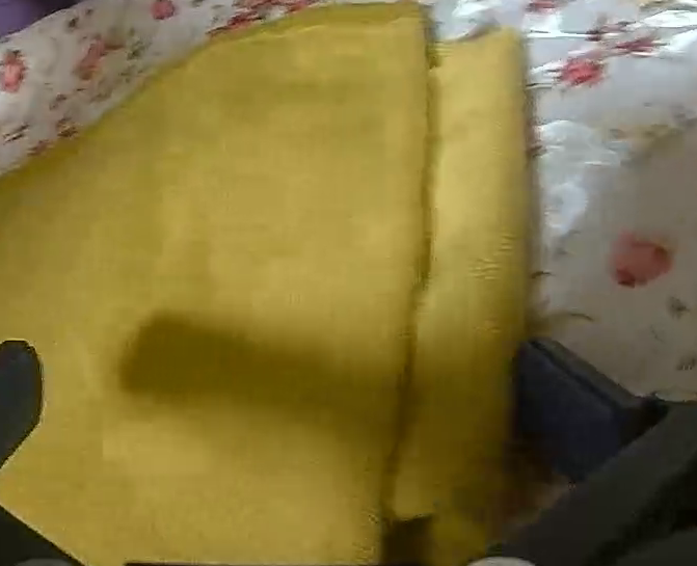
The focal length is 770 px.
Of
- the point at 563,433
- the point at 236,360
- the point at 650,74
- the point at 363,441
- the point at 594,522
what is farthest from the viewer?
the point at 650,74

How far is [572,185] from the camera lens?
0.588 feet

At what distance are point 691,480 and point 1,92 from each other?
40.7 centimetres

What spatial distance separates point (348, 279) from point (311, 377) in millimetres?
25

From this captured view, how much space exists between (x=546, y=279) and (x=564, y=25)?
10.1 cm

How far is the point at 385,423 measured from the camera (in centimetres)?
13.8

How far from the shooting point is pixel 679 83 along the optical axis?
0.185 meters

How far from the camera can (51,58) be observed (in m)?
0.374

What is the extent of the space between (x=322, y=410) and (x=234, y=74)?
13.7 cm

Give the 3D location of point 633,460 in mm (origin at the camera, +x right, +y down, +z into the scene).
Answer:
(32, 20, 81)

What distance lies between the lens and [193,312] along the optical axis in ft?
0.592

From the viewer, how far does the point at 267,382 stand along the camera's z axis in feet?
0.513

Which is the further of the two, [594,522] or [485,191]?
[485,191]

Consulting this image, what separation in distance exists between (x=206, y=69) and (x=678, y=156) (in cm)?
15.6

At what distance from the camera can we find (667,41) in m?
0.199

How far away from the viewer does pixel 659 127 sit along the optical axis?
0.178 meters

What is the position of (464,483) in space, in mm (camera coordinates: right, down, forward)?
(19, 33, 123)

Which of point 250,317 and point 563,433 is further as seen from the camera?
point 250,317

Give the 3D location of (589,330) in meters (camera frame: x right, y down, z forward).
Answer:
(0.049, 0.010, 0.151)

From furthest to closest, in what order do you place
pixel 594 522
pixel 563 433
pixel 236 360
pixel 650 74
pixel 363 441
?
1. pixel 650 74
2. pixel 236 360
3. pixel 363 441
4. pixel 563 433
5. pixel 594 522

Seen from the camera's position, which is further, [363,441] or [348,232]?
[348,232]

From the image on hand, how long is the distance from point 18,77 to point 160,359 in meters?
0.282

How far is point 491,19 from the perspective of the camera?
241mm
